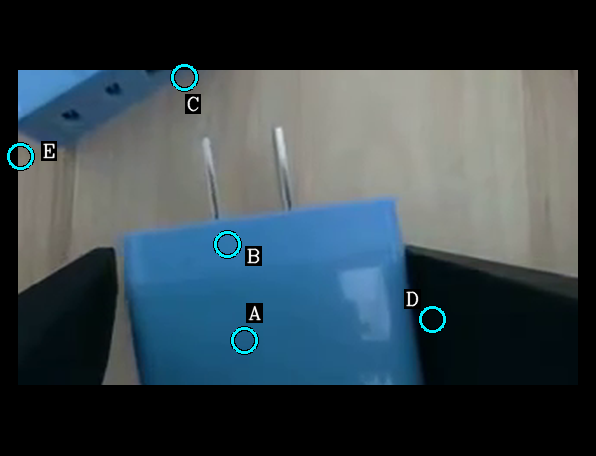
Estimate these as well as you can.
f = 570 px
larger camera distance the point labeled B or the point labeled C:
The point labeled C
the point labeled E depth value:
0.111 m
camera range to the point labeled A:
0.093 m
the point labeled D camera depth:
0.096 m
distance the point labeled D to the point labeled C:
0.067 m
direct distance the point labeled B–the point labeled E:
0.052 m
